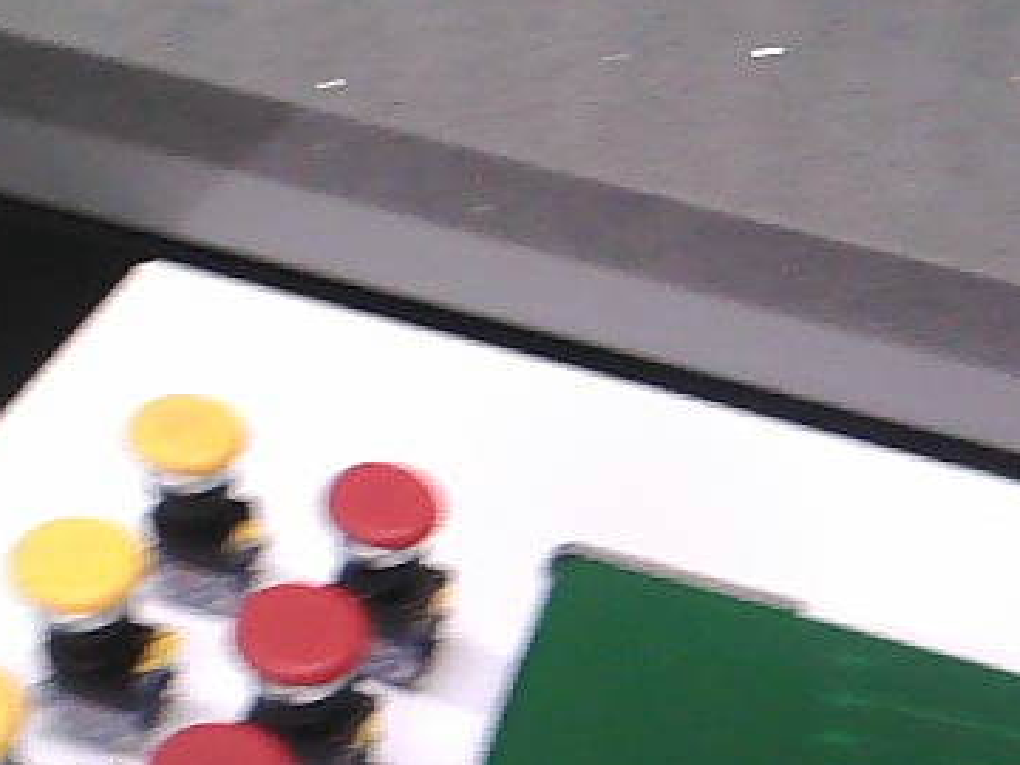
How wide do my fingers need to spread to hold the yellow mushroom-head button @ (185, 434) (cm)?
Answer:
3.5 centimeters
In this picture, how far from the camera is the yellow mushroom-head button @ (185, 434) (cm)?
Answer:
44.2 centimeters
